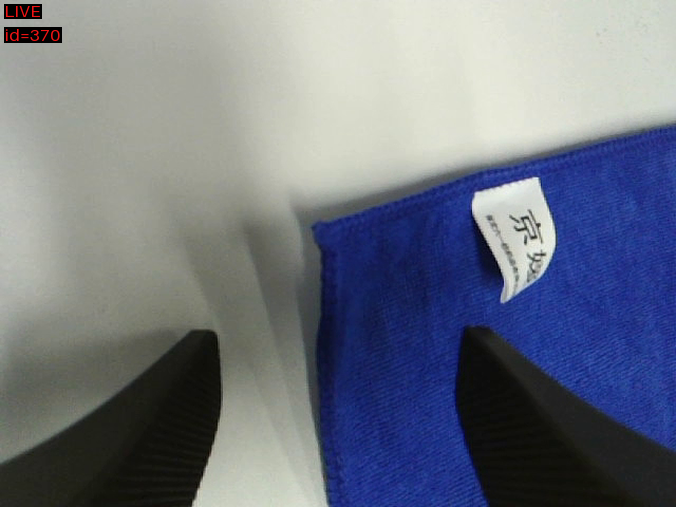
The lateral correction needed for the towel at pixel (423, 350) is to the right.
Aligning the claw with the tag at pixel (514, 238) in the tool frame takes 52 mm right and 17 mm up.
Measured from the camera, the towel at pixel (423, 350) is 148 mm away.
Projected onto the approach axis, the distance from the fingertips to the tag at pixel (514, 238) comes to 37 mm.
